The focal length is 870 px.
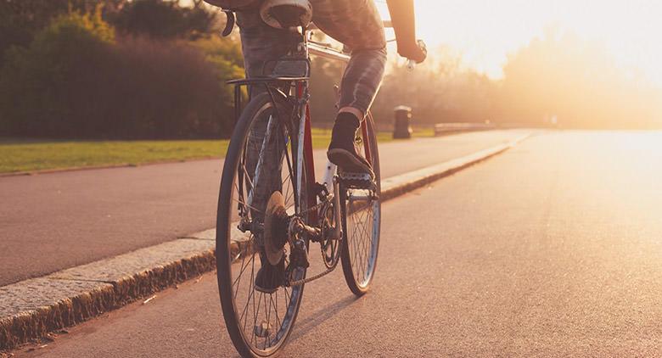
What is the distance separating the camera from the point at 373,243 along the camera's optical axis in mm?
4688

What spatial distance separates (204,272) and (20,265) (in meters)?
1.00

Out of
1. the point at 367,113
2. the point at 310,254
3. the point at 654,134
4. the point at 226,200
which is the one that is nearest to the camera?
the point at 226,200

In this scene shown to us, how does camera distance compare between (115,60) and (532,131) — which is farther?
(532,131)

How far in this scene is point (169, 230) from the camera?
628 cm

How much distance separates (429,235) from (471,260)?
3.99 ft

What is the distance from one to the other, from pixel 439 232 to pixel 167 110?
83.3ft

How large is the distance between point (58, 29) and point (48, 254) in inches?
1142

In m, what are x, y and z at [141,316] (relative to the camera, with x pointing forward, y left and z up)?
(3.99, 0.87, -0.63)

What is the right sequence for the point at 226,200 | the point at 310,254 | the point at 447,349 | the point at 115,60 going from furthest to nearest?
1. the point at 115,60
2. the point at 310,254
3. the point at 447,349
4. the point at 226,200

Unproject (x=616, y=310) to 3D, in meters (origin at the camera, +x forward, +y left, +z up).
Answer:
(4.09, -1.34, -0.61)

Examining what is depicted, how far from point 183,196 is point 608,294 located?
5.37 meters

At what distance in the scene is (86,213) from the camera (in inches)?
284

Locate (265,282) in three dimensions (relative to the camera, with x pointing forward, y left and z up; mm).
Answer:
(3232, 243, -382)

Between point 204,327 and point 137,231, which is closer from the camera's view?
point 204,327

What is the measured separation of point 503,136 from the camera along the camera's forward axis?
38719 mm

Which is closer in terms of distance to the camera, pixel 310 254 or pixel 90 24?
pixel 310 254

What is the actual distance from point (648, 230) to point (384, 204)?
9.37 feet

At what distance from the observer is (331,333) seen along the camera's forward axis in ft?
12.0

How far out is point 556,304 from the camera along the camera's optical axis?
422cm

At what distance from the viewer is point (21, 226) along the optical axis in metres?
6.39

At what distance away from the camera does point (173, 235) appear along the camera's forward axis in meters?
6.00

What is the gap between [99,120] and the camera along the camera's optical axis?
30.5 m
